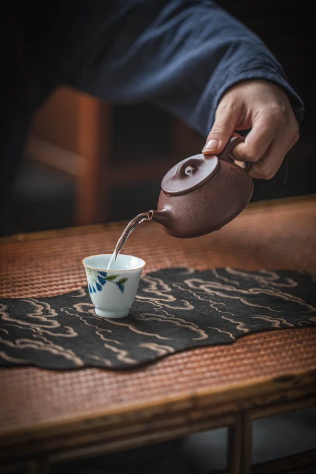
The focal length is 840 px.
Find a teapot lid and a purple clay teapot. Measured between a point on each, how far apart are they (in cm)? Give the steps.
Teapot lid: pixel (189, 174), depth ≈ 77.4 cm
Purple clay teapot: pixel (203, 194), depth ≈ 75.6 cm
Gap in the image plane ≈ 2.2 cm
Depth gap = 77.4 - 75.6 = 1.8 cm
Total distance = √(gap in the image plane² + depth gap²) = √(2.2² + 1.8²) = 2.8 cm
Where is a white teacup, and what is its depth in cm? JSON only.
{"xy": [113, 283], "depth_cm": 72.1}
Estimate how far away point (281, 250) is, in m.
0.974
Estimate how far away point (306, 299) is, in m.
0.807
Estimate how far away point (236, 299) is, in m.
0.806
